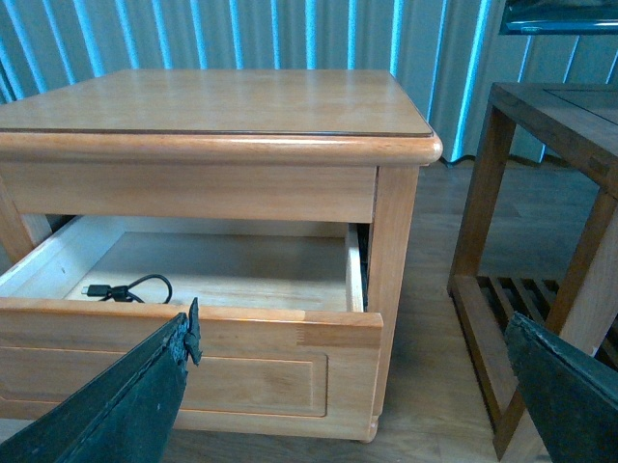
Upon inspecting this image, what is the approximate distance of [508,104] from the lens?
1.972 feet

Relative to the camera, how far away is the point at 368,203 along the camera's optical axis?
0.365m

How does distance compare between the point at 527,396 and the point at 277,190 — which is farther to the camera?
the point at 277,190

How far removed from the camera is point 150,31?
1.514 meters

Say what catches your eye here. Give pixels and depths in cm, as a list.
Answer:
- darker wooden stand (483, 193): 74.9 cm
- charger (126, 287): 44.2 cm
- drawer (291, 332): 27.6 cm

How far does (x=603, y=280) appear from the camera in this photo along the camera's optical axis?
38.2cm

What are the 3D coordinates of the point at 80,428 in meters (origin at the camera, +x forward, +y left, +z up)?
(0.061, 0.037, -0.031)

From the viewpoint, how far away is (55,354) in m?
0.307

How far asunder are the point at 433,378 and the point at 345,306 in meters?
0.364

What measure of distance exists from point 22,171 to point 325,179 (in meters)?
0.295

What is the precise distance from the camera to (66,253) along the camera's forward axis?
17.76 inches

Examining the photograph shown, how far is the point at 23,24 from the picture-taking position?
5.012 ft

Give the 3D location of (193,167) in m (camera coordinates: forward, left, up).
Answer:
(0.354, 0.107, 0.064)

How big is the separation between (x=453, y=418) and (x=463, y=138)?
1267 millimetres

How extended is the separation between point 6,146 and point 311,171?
0.915 ft

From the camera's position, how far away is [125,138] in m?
0.338

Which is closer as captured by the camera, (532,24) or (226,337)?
(226,337)

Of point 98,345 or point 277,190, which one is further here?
point 277,190
